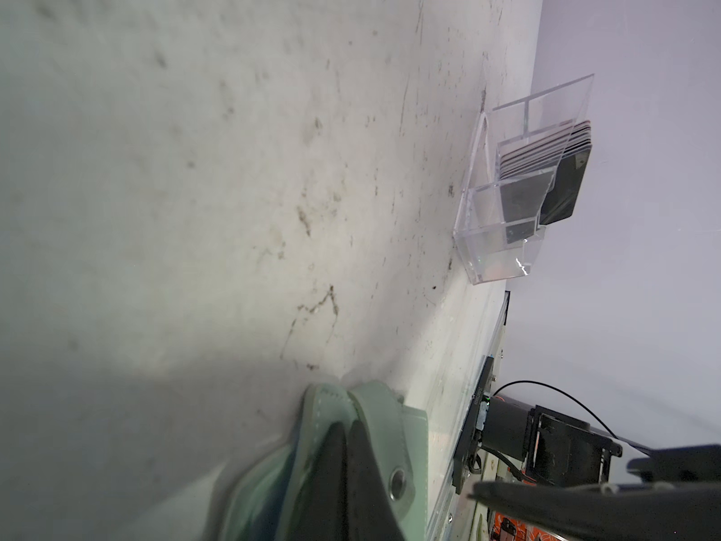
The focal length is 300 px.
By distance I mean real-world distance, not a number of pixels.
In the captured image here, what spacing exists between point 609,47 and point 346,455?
767 mm

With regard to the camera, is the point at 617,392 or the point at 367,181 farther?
the point at 617,392

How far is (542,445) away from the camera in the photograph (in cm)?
38.6

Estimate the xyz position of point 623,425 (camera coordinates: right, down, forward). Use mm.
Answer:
(565, 313, 682)

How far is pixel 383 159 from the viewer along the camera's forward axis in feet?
0.33

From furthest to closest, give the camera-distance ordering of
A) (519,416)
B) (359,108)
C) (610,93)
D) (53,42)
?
(610,93)
(519,416)
(359,108)
(53,42)

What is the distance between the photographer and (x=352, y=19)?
0.246 ft

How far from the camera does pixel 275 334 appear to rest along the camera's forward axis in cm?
7.2

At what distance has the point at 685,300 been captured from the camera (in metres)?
0.60

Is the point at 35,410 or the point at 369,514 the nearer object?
the point at 35,410

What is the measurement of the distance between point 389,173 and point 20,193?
0.09 meters

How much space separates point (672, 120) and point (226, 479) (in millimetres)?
793

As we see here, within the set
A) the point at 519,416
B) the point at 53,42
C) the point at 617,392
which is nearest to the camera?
the point at 53,42

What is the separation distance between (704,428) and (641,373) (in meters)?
0.14

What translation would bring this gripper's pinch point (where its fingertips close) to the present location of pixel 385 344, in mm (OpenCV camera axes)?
(15, -19, 40)

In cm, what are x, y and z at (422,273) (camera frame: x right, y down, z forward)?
(3.3, 0.2, 16.5)

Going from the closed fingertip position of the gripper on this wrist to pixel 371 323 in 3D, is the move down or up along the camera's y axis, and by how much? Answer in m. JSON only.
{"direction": "up", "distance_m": 0.030}

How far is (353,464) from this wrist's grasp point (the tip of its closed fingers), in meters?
0.02

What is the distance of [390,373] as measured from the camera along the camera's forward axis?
0.487 feet

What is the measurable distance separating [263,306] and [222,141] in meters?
0.03

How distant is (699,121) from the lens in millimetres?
530

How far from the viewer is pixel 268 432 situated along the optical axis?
0.250ft

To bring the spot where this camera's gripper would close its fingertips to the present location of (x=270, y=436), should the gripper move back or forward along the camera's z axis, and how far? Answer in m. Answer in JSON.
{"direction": "back", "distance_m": 0.018}

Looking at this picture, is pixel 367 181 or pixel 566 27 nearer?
pixel 367 181

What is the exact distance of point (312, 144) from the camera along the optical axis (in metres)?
0.07

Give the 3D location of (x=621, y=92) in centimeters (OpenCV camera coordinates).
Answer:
(46.6, -29.9, 55.8)

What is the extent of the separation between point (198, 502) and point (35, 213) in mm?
58
